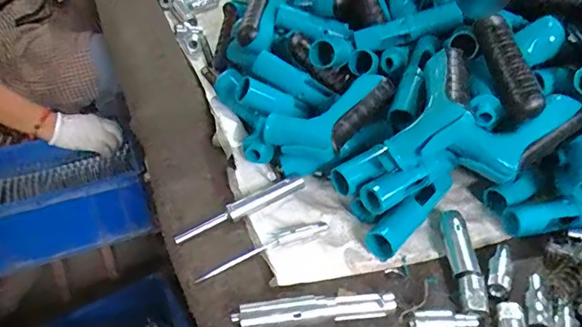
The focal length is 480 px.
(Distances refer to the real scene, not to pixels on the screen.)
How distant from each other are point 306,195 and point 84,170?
25.12 inches

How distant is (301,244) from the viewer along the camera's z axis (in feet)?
1.483

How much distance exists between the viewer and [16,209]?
0.757m

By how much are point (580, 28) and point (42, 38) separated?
3.601ft

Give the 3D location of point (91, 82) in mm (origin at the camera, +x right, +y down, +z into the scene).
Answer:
(-427, -174, 1033)

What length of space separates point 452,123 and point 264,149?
188 mm

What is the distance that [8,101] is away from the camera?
84.4 cm

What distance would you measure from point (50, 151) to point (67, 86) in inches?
8.06

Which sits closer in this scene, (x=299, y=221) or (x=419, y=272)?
(x=419, y=272)

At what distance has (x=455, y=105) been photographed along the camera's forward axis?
0.426 metres

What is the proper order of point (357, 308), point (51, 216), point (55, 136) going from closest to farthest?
point (357, 308) → point (51, 216) → point (55, 136)

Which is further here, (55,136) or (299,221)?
(55,136)

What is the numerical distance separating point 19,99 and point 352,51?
2.063ft

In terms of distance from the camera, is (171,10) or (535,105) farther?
(171,10)

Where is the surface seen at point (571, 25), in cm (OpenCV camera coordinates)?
(30.3, -14.9, 52.2)

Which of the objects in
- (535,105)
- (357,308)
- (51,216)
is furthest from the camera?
(51,216)

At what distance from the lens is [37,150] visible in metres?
0.906

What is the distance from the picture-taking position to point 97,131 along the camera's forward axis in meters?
0.926

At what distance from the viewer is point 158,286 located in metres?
0.947

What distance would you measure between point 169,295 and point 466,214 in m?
0.659

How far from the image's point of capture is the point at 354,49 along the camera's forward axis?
0.556 meters

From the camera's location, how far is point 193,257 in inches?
17.64

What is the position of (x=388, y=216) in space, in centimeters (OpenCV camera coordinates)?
(9.0, 4.9, 44.5)
